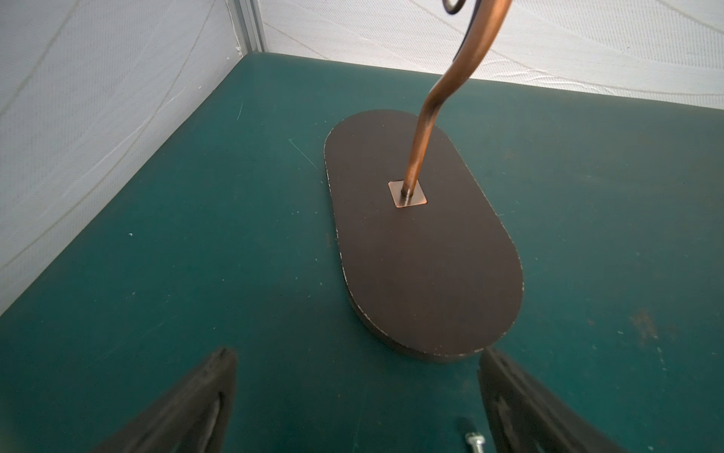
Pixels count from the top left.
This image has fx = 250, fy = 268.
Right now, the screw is 8.2 centimeters from the gripper tips.
